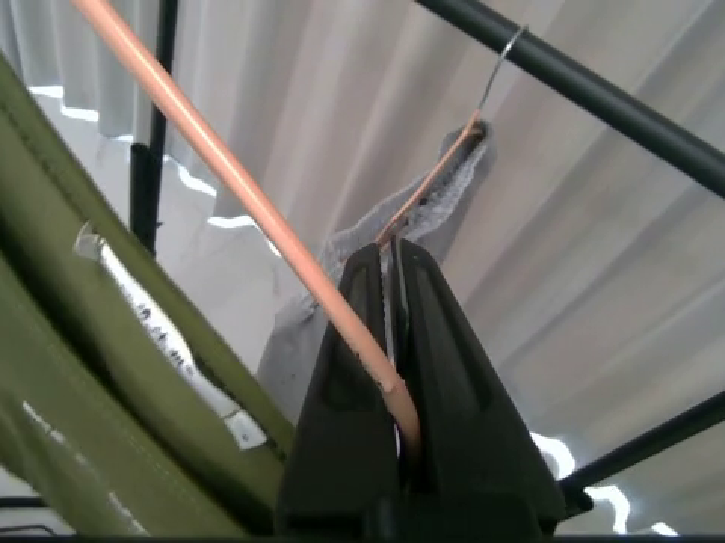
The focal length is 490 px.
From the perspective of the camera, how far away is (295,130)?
1.42 metres

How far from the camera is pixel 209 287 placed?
4.914ft

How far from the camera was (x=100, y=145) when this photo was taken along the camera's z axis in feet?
5.54

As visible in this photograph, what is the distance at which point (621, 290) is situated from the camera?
1123mm

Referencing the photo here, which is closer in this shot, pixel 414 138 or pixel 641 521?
pixel 414 138

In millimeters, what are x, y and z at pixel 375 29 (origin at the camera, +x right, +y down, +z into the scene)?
(30, -549, 1105)

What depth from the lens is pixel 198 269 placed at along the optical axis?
152.4 cm

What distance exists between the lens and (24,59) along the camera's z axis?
1668mm

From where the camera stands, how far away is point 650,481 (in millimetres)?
1404

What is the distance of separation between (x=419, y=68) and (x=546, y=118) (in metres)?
0.29

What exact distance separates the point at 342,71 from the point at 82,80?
1.04 m

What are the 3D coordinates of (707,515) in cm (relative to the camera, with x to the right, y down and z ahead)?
(95.6, 67.7, 137.1)

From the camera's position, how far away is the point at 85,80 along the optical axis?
5.401 feet

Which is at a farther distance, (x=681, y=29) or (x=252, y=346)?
(x=252, y=346)

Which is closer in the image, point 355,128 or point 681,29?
point 681,29

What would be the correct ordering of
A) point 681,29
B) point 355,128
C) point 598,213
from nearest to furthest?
point 681,29 → point 598,213 → point 355,128

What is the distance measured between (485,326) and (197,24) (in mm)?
1156

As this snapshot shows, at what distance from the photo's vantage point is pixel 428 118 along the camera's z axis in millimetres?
1133

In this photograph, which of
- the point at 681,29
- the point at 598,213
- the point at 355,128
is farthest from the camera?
the point at 355,128

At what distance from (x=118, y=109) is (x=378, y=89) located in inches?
39.10

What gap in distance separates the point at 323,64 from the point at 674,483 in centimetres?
147.2

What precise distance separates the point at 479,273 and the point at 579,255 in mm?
250

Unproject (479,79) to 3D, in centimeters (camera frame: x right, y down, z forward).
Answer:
(24.2, -39.8, 101.6)
